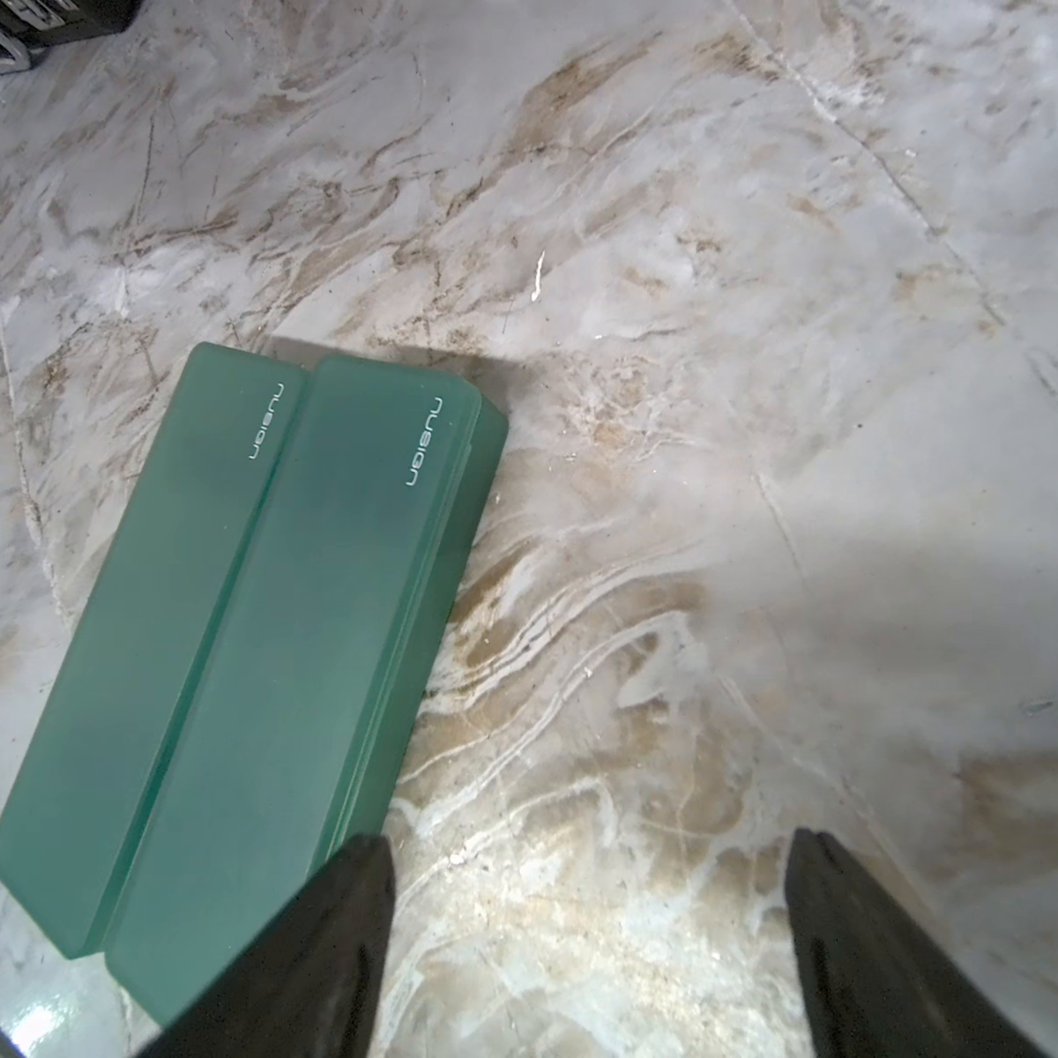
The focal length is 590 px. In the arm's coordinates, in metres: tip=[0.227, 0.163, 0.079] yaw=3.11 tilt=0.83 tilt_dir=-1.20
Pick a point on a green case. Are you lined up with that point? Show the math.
Green case: pixel (72, 821)
Going straight down, the gripper lands at: (697, 806)
Offset right in the picture ≈ -0.210 m
Offset up in the picture ≈ -0.014 m
Picture right, in the arm's axes = (cos(yaw), sin(yaw)) = (cos(3.11), sin(3.11)) = (-1.000, 0.032)
Picture up, in the arm's axes = (-sin(yaw), cos(yaw)) = (-0.032, -1.000)
Move = offset right × picture right + offset up × picture up = -0.210 × (-1.000, 0.032) + (-0.014) × (-0.032, -1.000) = (0.210, 0.007) m
New position = tip + move = (0.227, 0.163) + (0.210, 0.007) = (0.437, 0.170) m
Distance to move = √(0.210² + 0.007²) = 0.210 m
Lined up (within 0.02 m)? 0.210 ≥ 0.02, so no
